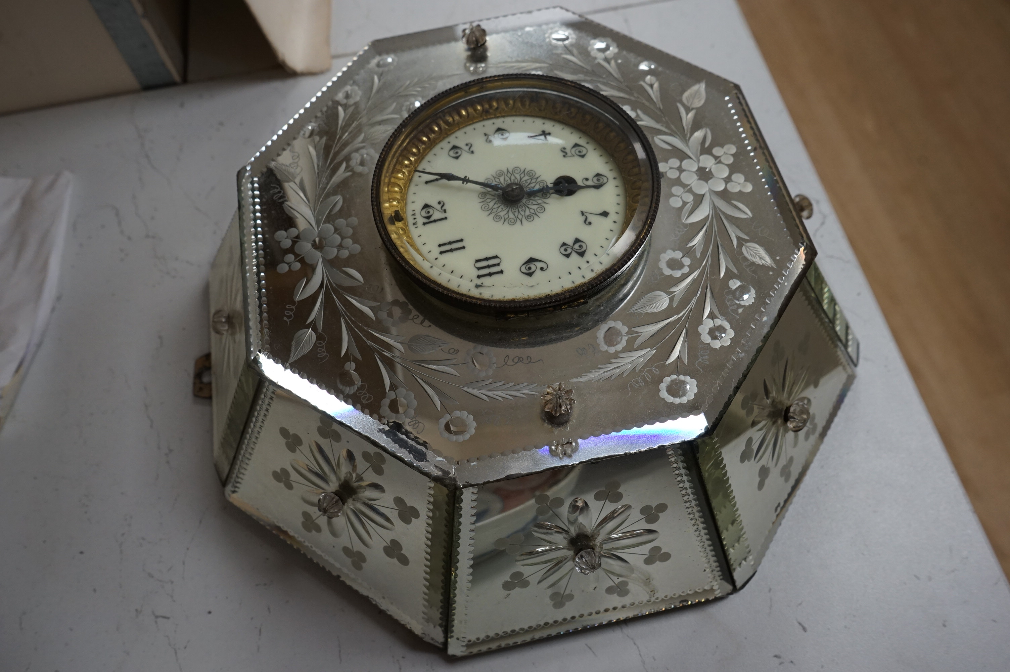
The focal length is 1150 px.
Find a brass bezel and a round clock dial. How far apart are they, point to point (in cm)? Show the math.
Brass bezel: at (507, 104), depth ≈ 55.9 cm
Round clock dial: at (515, 192), depth ≈ 53.1 cm
Gap across the image ≈ 4.6 cm
Depth gap = 55.9 - 53.1 = 2.8 cm
Distance = √(gap across the image² + depth gap²) = √(4.6² + 2.8²) = 5.4 cm
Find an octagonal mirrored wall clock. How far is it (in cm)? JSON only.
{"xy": [523, 332], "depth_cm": 51.1}
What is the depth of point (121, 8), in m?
0.65
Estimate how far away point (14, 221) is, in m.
0.66
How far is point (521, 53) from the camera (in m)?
0.60
